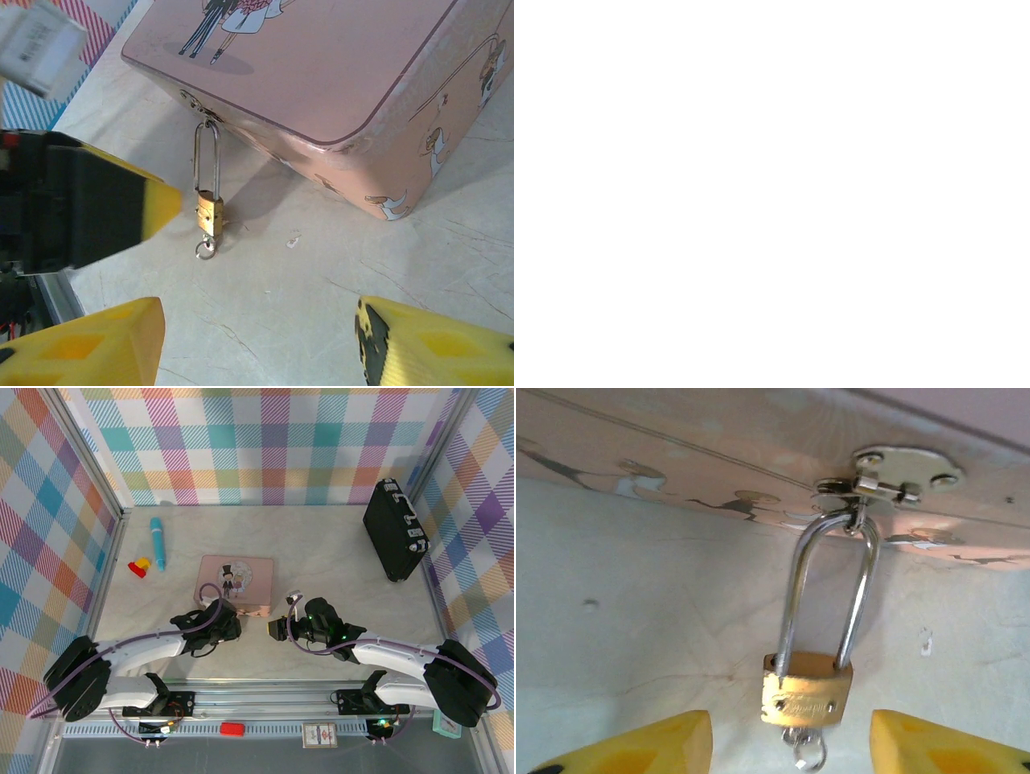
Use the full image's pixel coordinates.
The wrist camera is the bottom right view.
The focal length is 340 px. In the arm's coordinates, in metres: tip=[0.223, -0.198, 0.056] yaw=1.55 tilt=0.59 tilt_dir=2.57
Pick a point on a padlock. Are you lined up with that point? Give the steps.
Padlock: pixel (804, 696)
Spot straight below the gripper: (763, 704)
Error right in the image ≈ 0.014 m
Error up in the image ≈ 0.002 m
Image right, in the arm's axes = (cos(yaw), sin(yaw)) = (cos(1.55), sin(1.55)) = (0.021, 1.000)
Image up, in the arm's axes = (-sin(yaw), cos(yaw)) = (-1.000, 0.021)
Move = error right × image right + error up × image up = 0.014 × (0.021, 1.000) + 0.002 × (-1.000, 0.021) = (-0.002, 0.014) m
Target = tip + move = (0.223, -0.198) + (-0.002, 0.014) = (0.221, -0.184) m
Length of the move = √((-0.002)² + 0.014²) = 0.014 m
Lined up (within 0.02 m)? 0.014 < 0.02, so yes
